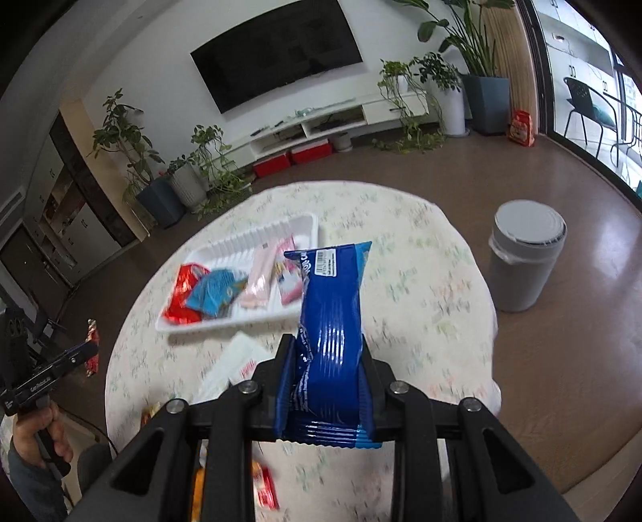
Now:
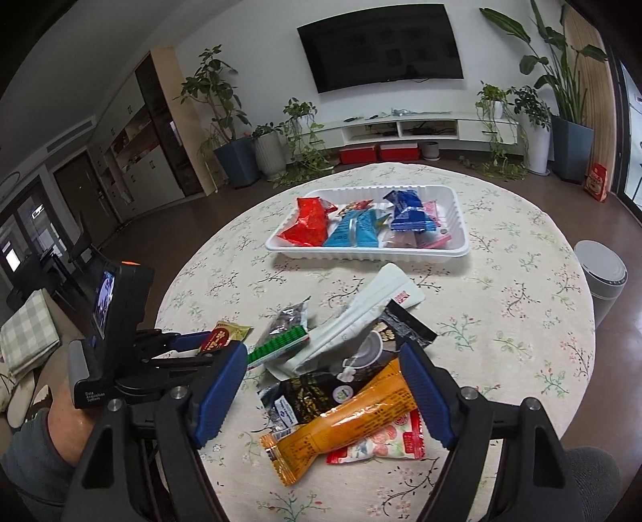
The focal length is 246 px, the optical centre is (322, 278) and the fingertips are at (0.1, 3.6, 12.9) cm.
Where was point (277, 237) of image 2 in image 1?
[163, 317]
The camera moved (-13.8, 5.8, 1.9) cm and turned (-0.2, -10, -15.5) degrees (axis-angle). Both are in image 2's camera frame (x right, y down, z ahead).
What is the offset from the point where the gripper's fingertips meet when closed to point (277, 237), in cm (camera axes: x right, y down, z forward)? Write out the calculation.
Match in image 1: (163, 317)
Lens distortion: too large to triangulate
Estimated depth ≈ 36.6 cm
Right of the camera = (x - centre x) * depth / focal length = (277 - 322) * 36.6 / 246 = -6.7 cm
Down from the camera = (y - centre y) * depth / focal length = (237 - 278) * 36.6 / 246 = -6.1 cm
Offset = (right, down, depth) - fingertips = (-6.7, -6.1, 36.6) - (0.1, 3.6, 12.9) = (-6.8, -9.7, 23.7) cm
Between the fingers? no
